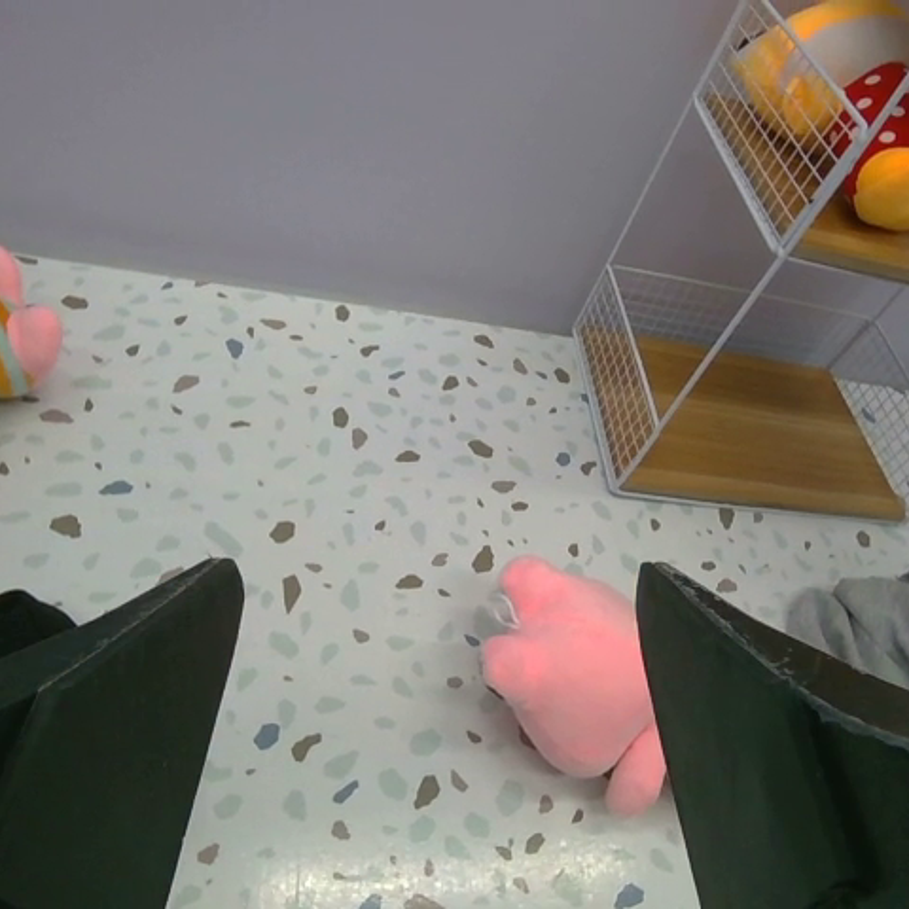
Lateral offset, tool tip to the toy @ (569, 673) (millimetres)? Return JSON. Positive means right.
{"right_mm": 59}
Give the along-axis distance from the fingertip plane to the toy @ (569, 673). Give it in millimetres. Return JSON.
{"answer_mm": 101}
